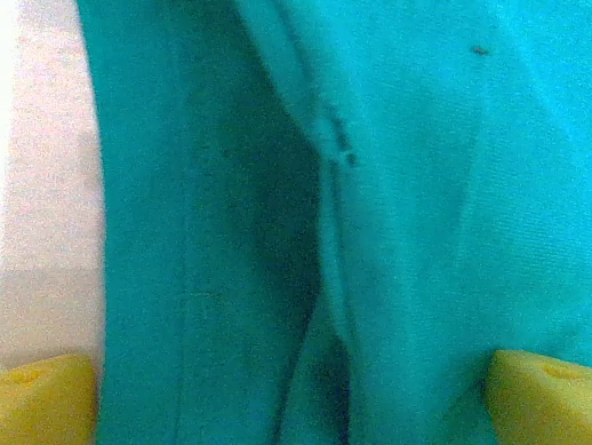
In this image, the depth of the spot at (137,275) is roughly 0.090 metres.
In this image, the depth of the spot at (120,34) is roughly 0.085 metres.
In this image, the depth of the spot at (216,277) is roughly 0.093 metres.
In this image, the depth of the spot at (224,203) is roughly 0.093 metres.
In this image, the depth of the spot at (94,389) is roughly 0.093 metres.
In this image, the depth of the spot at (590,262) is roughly 0.100 metres.
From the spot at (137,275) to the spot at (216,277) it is 0.016 metres.
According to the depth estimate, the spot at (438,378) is 0.096 metres from the camera.
